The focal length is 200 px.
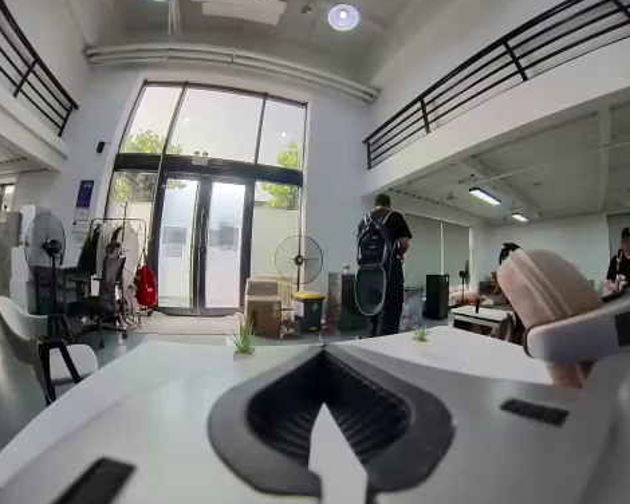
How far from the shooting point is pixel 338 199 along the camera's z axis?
3682 mm

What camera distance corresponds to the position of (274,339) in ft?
7.875

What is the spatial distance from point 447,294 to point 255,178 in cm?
439.0

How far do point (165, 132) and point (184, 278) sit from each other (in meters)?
2.606

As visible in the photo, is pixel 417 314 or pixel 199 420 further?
pixel 417 314

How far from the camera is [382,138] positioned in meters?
3.569

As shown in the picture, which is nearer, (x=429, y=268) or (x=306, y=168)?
(x=306, y=168)

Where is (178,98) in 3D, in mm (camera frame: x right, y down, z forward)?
(-2593, -2885, 2829)

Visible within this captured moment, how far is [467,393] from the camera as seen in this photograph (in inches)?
12.22

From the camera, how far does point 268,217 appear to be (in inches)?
135.96

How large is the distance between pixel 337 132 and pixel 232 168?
2.209 meters

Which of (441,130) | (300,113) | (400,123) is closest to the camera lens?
(441,130)

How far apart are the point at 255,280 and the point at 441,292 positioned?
139.68 inches

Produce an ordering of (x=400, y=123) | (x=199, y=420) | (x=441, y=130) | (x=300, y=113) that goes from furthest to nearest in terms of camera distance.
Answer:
1. (x=300, y=113)
2. (x=400, y=123)
3. (x=441, y=130)
4. (x=199, y=420)

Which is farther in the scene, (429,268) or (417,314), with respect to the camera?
(429,268)

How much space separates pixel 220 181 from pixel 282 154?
124.3 centimetres

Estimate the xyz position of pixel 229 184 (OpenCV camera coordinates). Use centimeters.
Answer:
(-147.2, -116.3, 323.9)

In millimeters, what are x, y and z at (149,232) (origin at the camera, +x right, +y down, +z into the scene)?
(-2655, -298, 2720)

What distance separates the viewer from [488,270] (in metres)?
4.967

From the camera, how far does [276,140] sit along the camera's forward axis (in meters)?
3.533

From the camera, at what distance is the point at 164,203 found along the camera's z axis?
2.867 meters

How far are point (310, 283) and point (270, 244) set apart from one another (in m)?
0.961

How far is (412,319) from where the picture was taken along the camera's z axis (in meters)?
3.303
